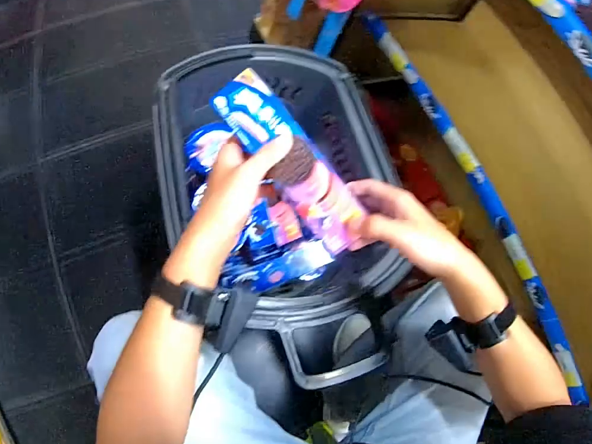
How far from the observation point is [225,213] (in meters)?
0.33

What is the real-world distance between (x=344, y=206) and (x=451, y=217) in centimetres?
47.1

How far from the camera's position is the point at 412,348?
19.18 inches

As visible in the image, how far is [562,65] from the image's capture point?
555 mm

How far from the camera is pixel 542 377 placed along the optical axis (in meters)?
0.32

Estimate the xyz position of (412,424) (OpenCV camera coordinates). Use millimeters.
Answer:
(158, 291, 443)

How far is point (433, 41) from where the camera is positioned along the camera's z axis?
27.83 inches

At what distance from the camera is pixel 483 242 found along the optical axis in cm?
95.6

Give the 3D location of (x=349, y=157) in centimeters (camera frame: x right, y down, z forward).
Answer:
(10.1, -12.3, 68.4)

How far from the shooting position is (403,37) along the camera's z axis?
73.6cm

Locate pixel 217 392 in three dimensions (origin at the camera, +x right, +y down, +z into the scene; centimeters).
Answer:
(-9.4, 19.9, 38.8)

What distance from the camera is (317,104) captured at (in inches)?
27.76

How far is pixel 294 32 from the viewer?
892mm
